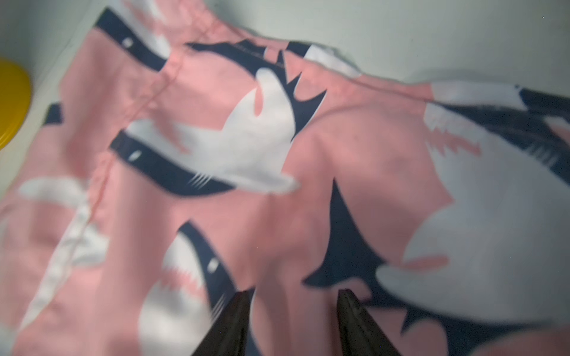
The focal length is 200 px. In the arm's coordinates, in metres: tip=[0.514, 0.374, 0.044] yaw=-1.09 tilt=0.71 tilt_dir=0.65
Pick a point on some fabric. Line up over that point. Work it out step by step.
Fabric: pixel (226, 166)
Going straight down, the gripper lands at: (291, 289)
Error right in the image ~ -0.040 m
Error up in the image ~ 0.066 m
Image right, in the arm's axes = (cos(yaw), sin(yaw)) = (cos(-1.09), sin(-1.09)) = (0.462, -0.887)
Image up, in the arm's axes = (-sin(yaw), cos(yaw)) = (0.887, 0.462)
Move = error right * image right + error up * image up = -0.040 * (0.462, -0.887) + 0.066 * (0.887, 0.462) = (0.040, 0.066) m
Goal = tip + move = (0.514, 0.374) + (0.040, 0.066) = (0.554, 0.440) m
Distance to move = sqrt(0.040**2 + 0.066**2) = 0.077 m
Already lined up (within 0.02 m)? 0.077 >= 0.02, so no
